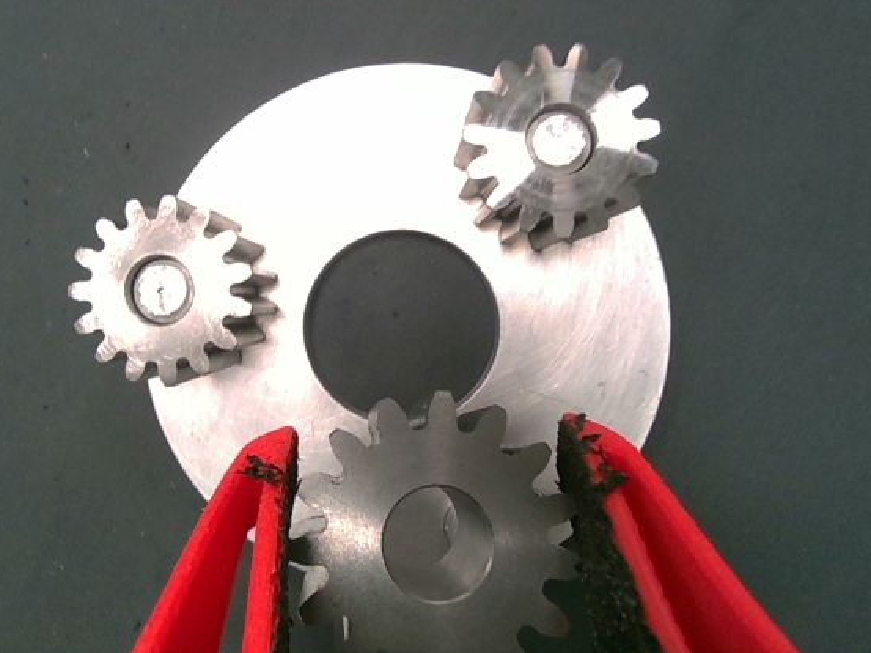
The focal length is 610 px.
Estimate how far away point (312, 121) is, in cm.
15.7
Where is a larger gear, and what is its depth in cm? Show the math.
Pixel: (447, 608)
Opposite edges: (307, 531), (568, 531)
Apparent size = 568 - 307 = 261 px
Actual size: about 3.8 cm
Distance from the camera = focal length * actual size / apparent size = 610 * 3.8 / 261 = 8.9 cm
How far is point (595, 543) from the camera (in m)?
0.08
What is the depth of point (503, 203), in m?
0.13
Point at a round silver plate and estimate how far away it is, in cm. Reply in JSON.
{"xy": [338, 162], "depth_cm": 15.7}
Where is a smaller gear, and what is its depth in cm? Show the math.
Pixel: (173, 288)
Opposite edges: (76, 256), (262, 333)
Apparent size = sqrt((262 - 76)^2 + (333 - 256)^2) = 201 px
Actual size: about 4.6 cm
Distance from the camera = focal length * actual size / apparent size = 610 * 4.6 / 201 = 14.0 cm
